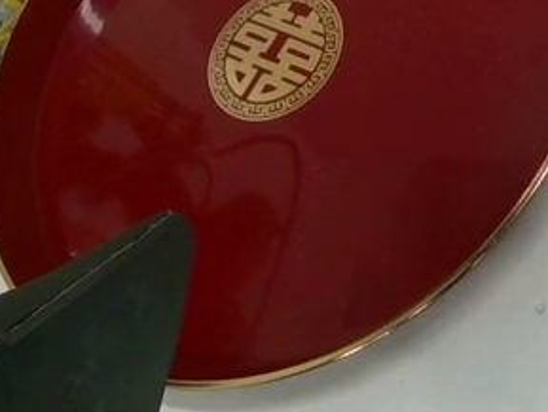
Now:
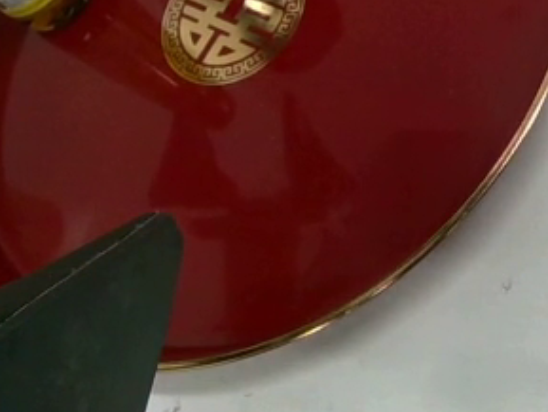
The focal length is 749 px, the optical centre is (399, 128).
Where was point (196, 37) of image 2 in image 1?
[240, 75]
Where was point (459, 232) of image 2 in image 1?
[493, 259]
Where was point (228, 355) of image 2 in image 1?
[277, 376]
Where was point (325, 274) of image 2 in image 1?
[366, 299]
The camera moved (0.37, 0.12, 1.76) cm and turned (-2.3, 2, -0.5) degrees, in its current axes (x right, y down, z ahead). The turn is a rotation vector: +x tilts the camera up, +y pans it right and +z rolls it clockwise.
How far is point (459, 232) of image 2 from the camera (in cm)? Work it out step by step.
Match in image 1: (493, 259)
Lens distortion: small
Corrected for the turn = (493, 259) rotated by (2.3, -2, 0.5) degrees = (465, 228)
Shift in x = 465 - 459 = 6 px, too small to triangulate
Depth ≈ 25.5 cm
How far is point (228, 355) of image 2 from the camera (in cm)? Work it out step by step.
Match in image 1: (277, 376)
Lens distortion: small
Corrected for the turn = (277, 376) rotated by (2.3, -2, 0.5) degrees = (250, 343)
Shift in x = 250 - 228 = 22 px
Pixels from centre = 250 - 399 = -149 px
Depth = (focal length * move right - pixels from centre * move ahead) / shift = (749 * 0.37 - (-149) * 1.76) / 22 = (277.13 - (-262.24)) / 22 = 539.37 / 22 = 24.5 cm
